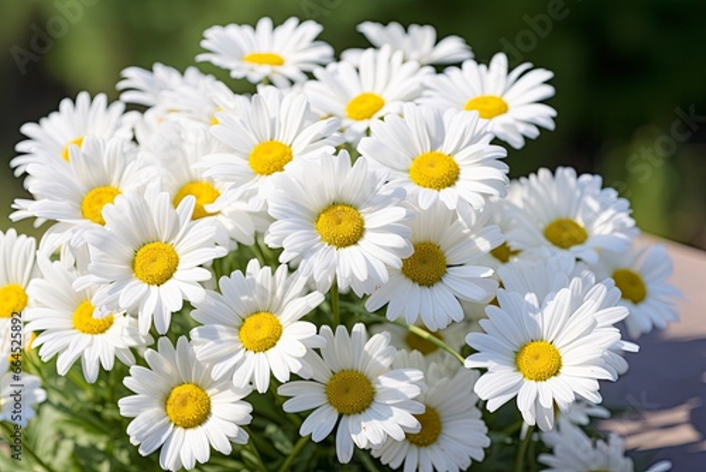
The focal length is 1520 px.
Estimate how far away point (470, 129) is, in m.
0.610
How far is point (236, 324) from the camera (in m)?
0.593
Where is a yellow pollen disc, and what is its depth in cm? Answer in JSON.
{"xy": [434, 170], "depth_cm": 60.4}
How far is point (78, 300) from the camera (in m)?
0.617
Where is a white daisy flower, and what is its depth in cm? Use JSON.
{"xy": [541, 352], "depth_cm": 58.5}
